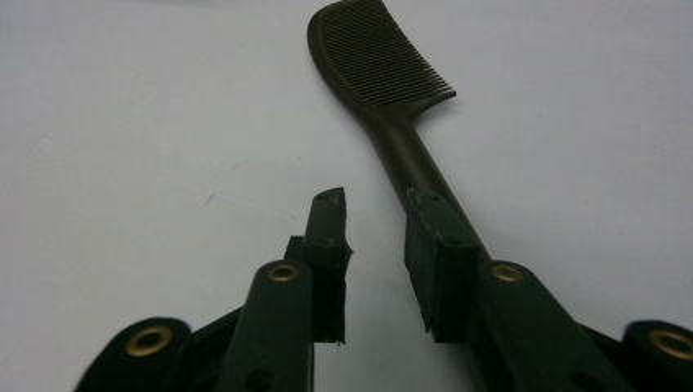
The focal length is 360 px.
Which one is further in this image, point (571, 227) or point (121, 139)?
point (121, 139)

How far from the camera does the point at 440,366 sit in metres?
0.112

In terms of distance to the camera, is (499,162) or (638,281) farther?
(499,162)

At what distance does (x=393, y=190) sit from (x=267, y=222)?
0.054 metres

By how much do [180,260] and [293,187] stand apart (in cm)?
5.6

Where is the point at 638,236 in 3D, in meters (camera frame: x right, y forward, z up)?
(0.101, 0.122, -0.014)

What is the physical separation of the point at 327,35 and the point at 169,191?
0.383ft

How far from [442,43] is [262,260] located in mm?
143

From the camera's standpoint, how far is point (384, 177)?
151 millimetres

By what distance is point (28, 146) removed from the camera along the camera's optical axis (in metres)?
0.199

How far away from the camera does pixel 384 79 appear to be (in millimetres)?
170

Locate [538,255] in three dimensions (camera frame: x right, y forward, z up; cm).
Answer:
(6.8, 12.4, -2.1)

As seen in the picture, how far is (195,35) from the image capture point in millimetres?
228

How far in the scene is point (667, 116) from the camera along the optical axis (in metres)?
0.143

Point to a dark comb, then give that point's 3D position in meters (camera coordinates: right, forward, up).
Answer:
[380, 56], at (0.017, 0.181, 0.071)

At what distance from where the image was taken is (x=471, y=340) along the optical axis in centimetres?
7.4

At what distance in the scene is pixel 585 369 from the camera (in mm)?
49

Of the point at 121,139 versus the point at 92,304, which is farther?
the point at 121,139
